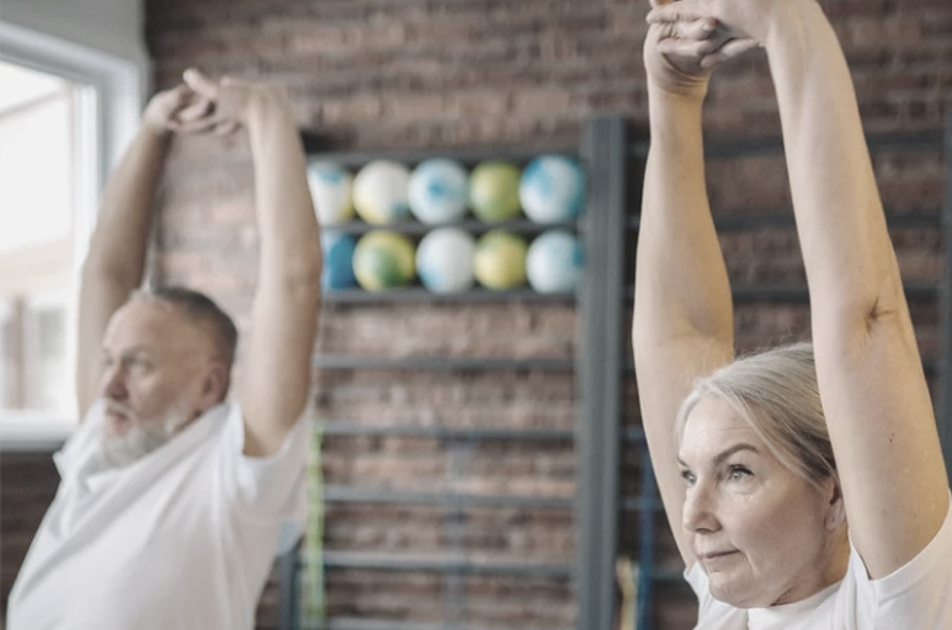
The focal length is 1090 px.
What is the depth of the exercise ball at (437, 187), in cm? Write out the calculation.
Endpoints: (437, 157), (437, 224)
True size ≈ 26.2 cm
Apparent size = 224 − 157 = 67 px
Distance = focal length × true size ÷ apparent size = 1090 × 26.2 ÷ 67 = 426.2 cm
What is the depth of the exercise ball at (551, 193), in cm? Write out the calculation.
Endpoints: (551, 154), (551, 222)
True size ≈ 26.1 cm
Apparent size = 222 − 154 = 68 px
Distance = focal length × true size ÷ apparent size = 1090 × 26.1 ÷ 68 = 418.4 cm
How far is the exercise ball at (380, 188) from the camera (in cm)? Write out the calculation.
Endpoints: (381, 159), (380, 225)
True size ≈ 26.2 cm
Apparent size = √((381 − 380)² + (225 − 159)²) = 66 px
Distance = focal length × true size ÷ apparent size = 1090 × 26.2 ÷ 66 = 432.7 cm
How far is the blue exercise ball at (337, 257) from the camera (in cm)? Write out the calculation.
Endpoints: (337, 232), (338, 288)
True size ≈ 22.8 cm
Apparent size = √((338 − 337)² + (288 − 232)²) = 56 px
Distance = focal length × true size ÷ apparent size = 1090 × 22.8 ÷ 56 = 443.8 cm
